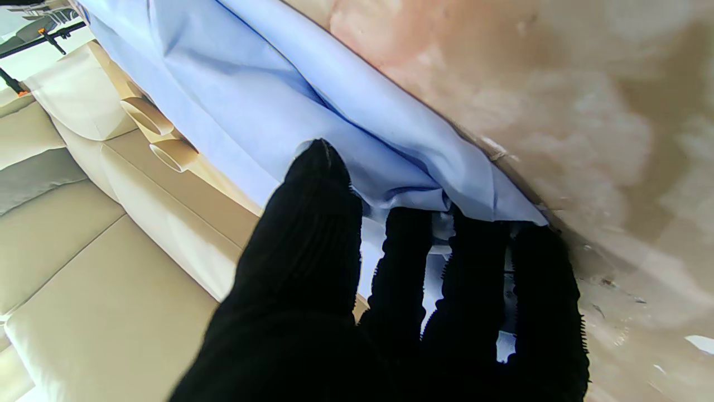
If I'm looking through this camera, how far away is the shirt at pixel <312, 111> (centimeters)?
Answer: 13.1 cm.
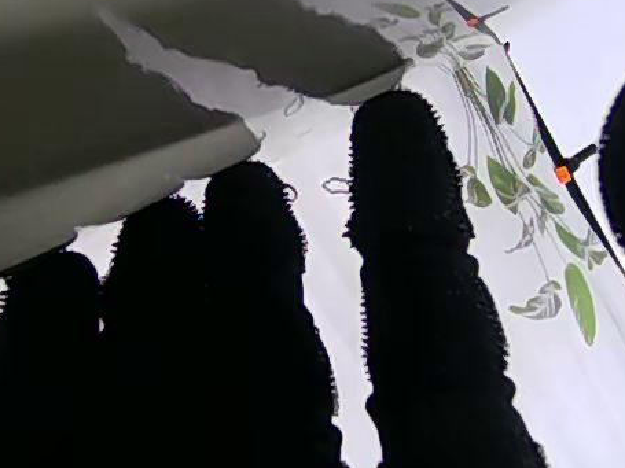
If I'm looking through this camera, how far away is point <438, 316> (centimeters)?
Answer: 10.3 cm.
